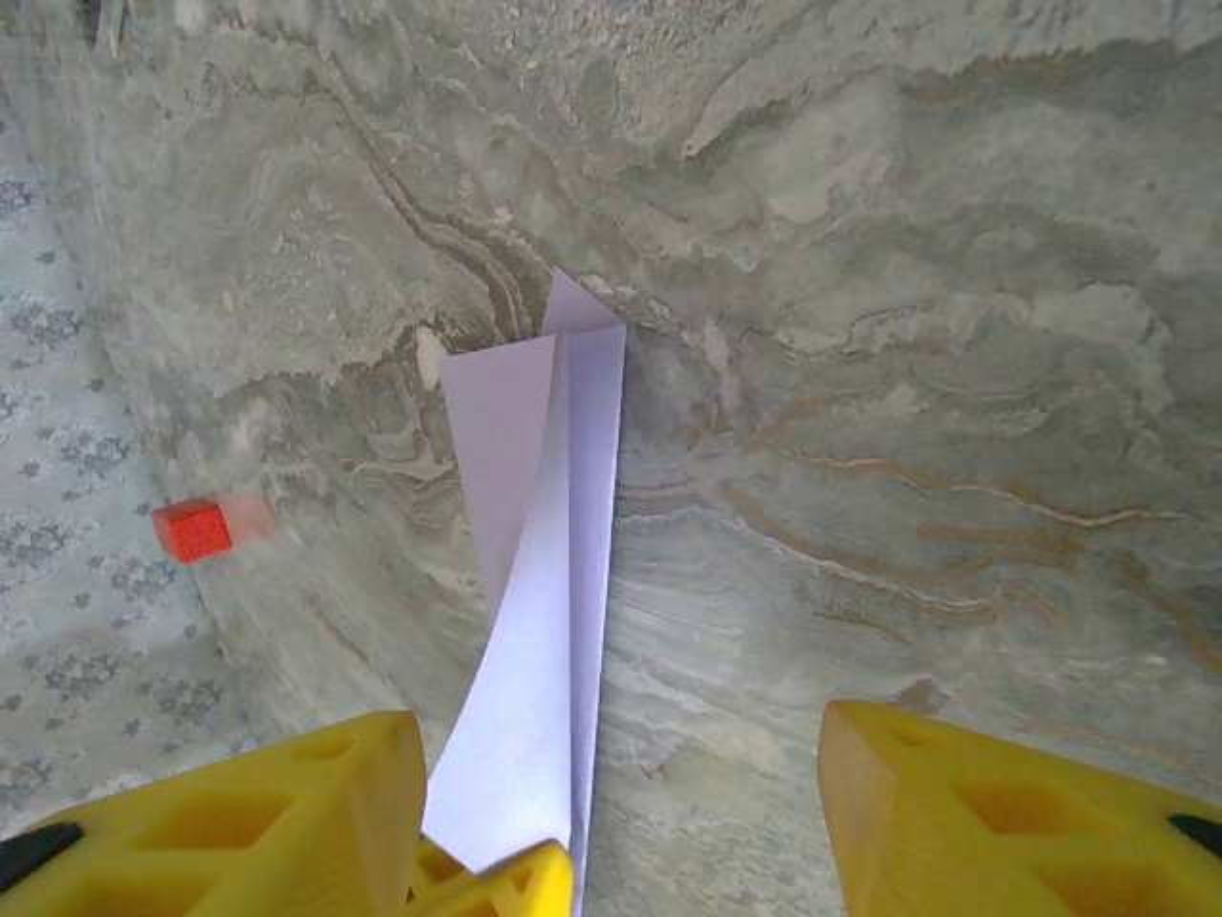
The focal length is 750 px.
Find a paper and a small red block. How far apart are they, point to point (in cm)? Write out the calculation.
Paper: at (531, 405), depth ≈ 17.8 cm
Small red block: at (193, 533), depth ≈ 46.4 cm
Gap across the image ≈ 25.1 cm
Depth gap = 46.4 − 17.8 = 28.6 cm
Straight-line distance = √(gap across the image² + depth gap²) = √(25.1² + 28.6²) = 38.1 cm
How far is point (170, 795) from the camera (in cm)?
7.0
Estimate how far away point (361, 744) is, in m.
0.08
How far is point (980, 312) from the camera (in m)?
0.10
